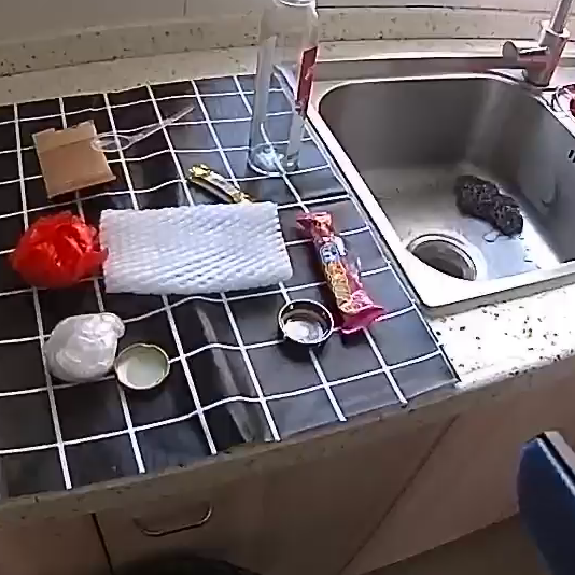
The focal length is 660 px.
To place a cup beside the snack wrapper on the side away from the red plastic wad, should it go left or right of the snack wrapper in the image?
Right
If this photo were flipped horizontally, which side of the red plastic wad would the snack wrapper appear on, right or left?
Left
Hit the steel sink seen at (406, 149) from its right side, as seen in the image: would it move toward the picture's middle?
Yes
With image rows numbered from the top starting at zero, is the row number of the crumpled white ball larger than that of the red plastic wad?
Yes
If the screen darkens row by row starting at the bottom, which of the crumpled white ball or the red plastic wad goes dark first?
The crumpled white ball
